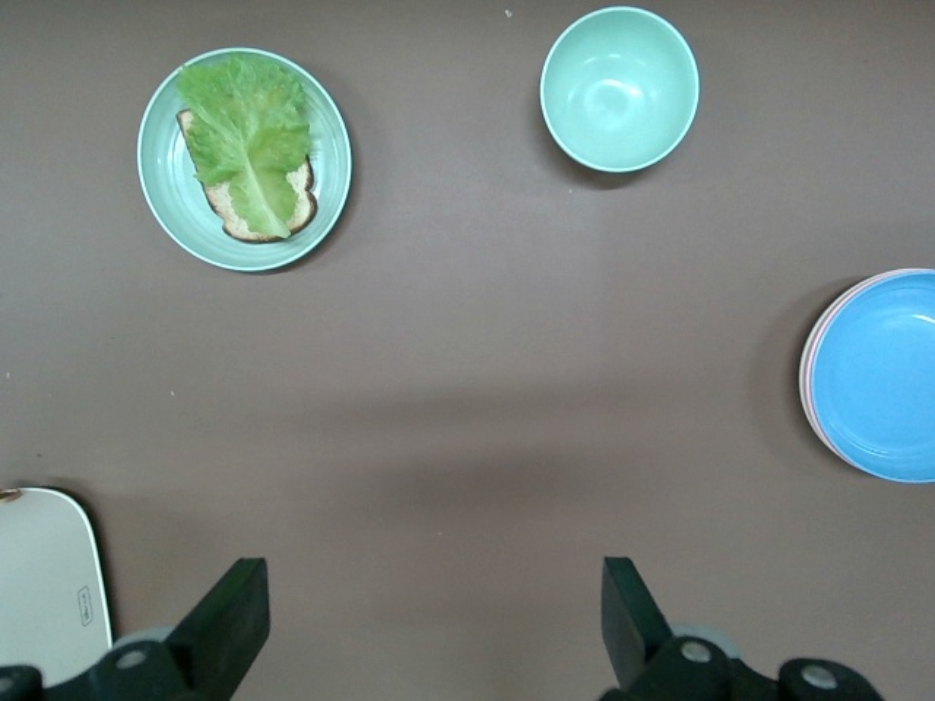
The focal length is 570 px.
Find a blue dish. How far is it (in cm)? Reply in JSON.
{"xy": [874, 357], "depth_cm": 54.4}
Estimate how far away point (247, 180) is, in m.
0.508
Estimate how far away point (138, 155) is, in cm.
52.2
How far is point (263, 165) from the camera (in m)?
0.510
